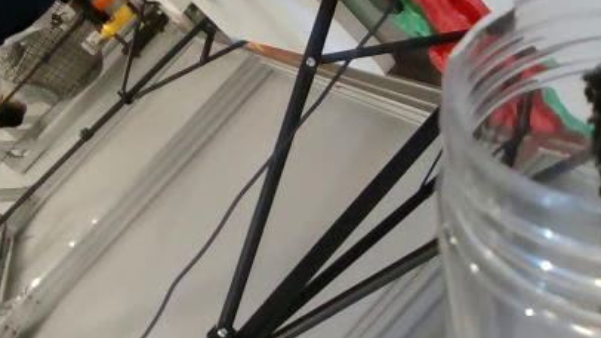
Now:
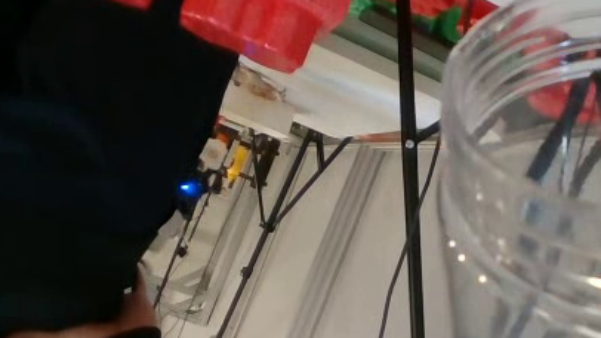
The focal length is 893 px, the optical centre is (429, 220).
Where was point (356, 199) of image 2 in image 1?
[226, 105]
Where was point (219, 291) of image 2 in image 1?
[49, 144]
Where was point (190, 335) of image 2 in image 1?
[1, 178]
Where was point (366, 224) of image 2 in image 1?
[228, 133]
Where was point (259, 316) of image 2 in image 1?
[83, 184]
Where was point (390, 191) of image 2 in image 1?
[265, 110]
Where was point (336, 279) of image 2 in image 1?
[178, 175]
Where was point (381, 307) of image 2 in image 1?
[213, 218]
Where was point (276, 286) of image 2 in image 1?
[111, 161]
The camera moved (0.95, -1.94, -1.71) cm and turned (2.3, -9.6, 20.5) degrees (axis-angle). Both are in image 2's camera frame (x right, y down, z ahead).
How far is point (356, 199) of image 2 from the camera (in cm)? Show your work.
In image 1: (226, 105)
Lens distortion: small
Without the rotation = (226, 105) rotated by (-2.3, 9.6, -20.5) degrees = (356, 193)
Shift in y = 193 - 199 = -6 px, too small to triangulate
Depth by eye ≈ 297.8 cm
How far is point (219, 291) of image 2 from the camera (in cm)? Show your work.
In image 1: (49, 144)
Lens distortion: small
Without the rotation = (49, 144) rotated by (-2.3, 9.6, -20.5) degrees = (216, 287)
Shift in y = 287 - 291 = -4 px, too small to triangulate
Depth by eye ≈ 415.2 cm
